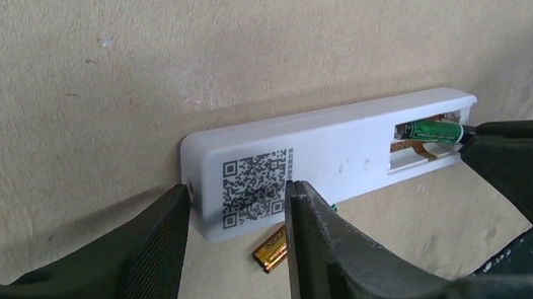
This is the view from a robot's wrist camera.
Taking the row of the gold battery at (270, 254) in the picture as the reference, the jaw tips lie above it.
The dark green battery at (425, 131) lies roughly 93 millimeters from the fingertips.
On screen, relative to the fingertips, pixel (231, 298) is lower.
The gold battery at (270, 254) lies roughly 51 millimeters from the fingertips.
